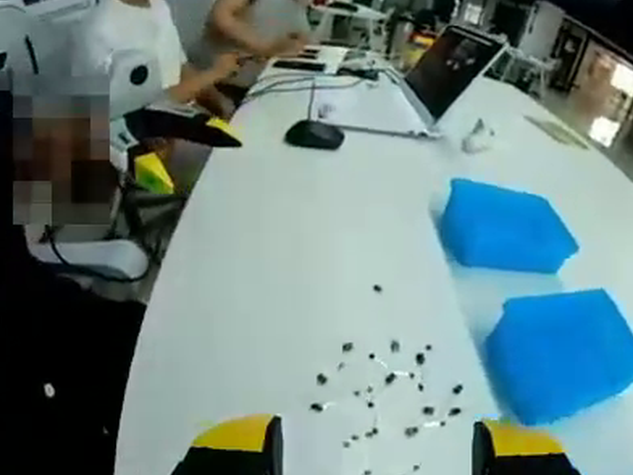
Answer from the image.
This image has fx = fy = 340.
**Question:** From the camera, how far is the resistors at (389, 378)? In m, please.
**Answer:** approx. 0.263 m

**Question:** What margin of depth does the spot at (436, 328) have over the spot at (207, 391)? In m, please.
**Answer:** approx. 0.059 m

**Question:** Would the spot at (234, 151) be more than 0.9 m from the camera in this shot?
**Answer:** no

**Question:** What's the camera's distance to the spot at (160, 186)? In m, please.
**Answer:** approx. 0.276 m

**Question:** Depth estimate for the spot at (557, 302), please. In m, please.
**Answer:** approx. 0.274 m

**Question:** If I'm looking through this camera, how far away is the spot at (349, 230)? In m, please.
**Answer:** approx. 0.407 m

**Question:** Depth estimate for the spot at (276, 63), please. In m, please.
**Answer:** approx. 1.019 m

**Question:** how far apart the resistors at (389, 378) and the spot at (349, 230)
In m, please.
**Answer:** approx. 0.193 m

